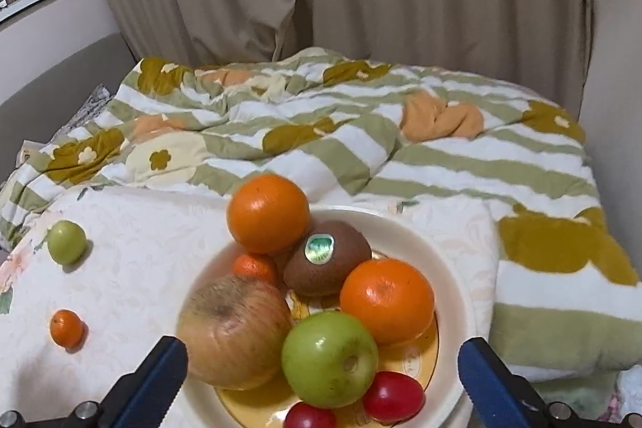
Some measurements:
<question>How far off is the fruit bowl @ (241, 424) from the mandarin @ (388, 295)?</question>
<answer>0.12 m.</answer>
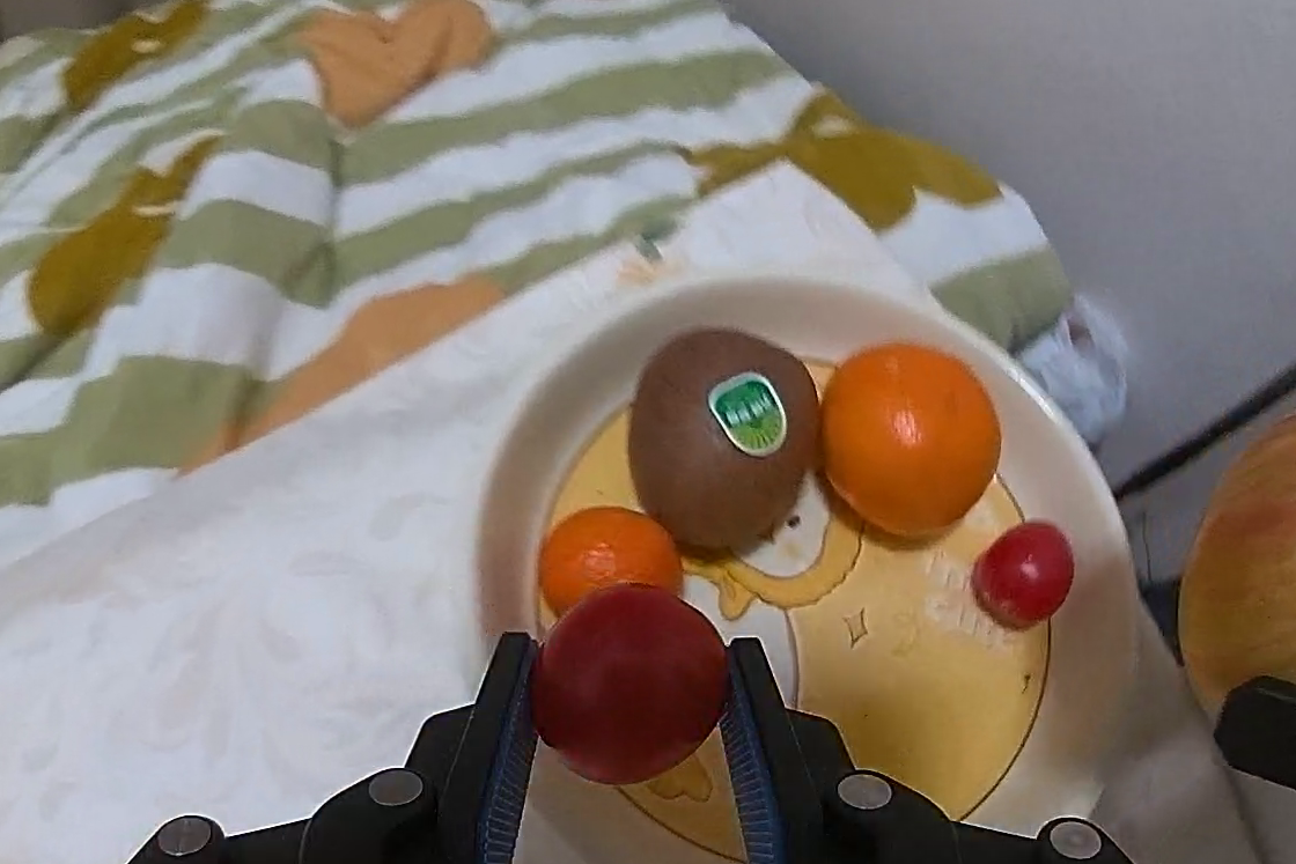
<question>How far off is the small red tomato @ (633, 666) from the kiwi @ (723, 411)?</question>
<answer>0.09 m.</answer>
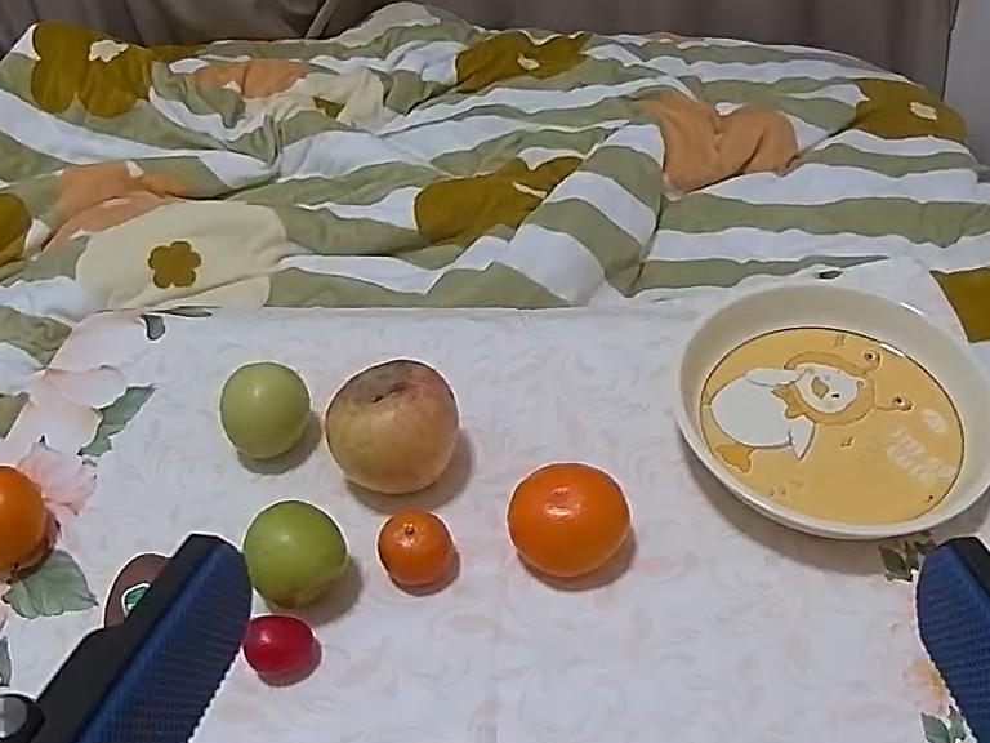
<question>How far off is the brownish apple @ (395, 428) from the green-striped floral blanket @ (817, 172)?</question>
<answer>0.80 m.</answer>
